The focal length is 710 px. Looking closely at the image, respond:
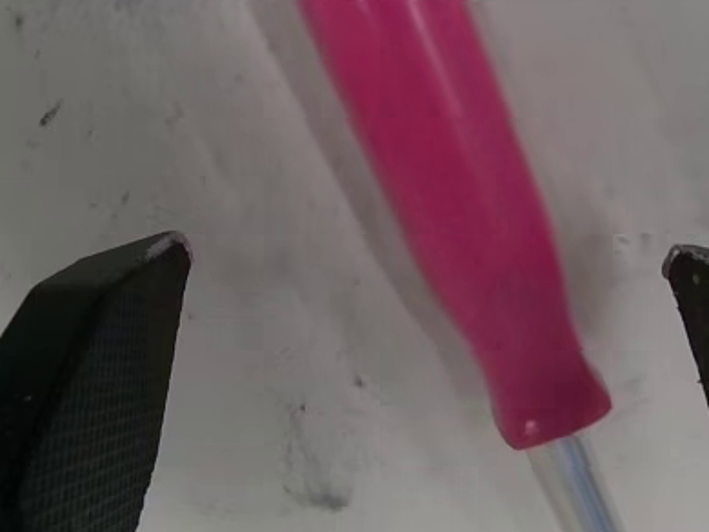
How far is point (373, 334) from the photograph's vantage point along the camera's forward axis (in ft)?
0.38

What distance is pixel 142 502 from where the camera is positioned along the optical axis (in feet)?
0.28

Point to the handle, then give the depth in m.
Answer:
[435,226], 0.093 m

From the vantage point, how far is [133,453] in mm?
82

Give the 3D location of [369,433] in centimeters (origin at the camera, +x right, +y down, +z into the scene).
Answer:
(0.3, 2.8, 12.3)

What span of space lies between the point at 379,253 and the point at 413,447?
1.43 inches

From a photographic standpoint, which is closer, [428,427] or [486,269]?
[486,269]

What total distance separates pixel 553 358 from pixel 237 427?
5.4 centimetres

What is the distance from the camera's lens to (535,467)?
0.411 ft

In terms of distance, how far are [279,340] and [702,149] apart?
0.07 meters

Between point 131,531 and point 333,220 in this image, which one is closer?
point 131,531

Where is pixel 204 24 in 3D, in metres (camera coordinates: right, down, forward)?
(-0.021, -0.034, 0.097)

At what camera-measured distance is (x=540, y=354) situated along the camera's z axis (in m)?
0.10

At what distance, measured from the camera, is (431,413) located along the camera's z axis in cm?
12.1

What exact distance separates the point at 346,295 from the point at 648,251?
4.8cm

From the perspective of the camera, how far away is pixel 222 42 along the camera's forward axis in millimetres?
98

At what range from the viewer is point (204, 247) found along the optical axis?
0.360ft

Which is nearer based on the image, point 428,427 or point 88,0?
point 88,0
